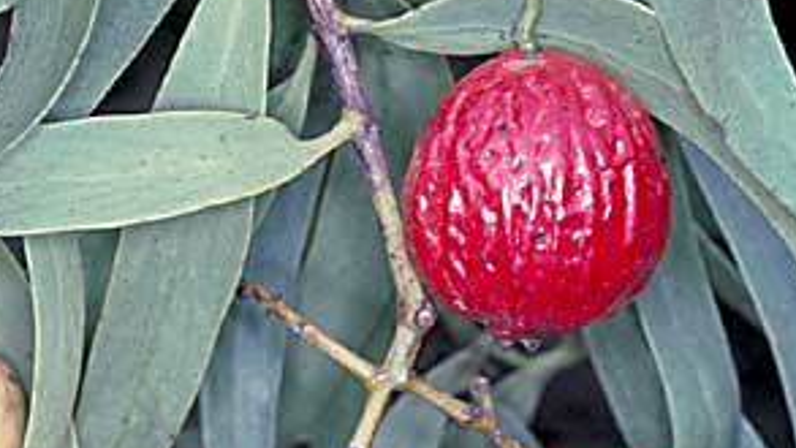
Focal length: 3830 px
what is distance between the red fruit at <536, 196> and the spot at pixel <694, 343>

5.8 centimeters

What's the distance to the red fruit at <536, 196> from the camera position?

33.4 centimeters

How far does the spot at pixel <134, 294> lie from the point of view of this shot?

35.2 centimeters

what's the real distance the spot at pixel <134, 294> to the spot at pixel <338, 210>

4.9 centimeters

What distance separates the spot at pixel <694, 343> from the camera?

38.7 centimeters

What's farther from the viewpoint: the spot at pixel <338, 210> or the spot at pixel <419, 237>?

the spot at pixel <338, 210>

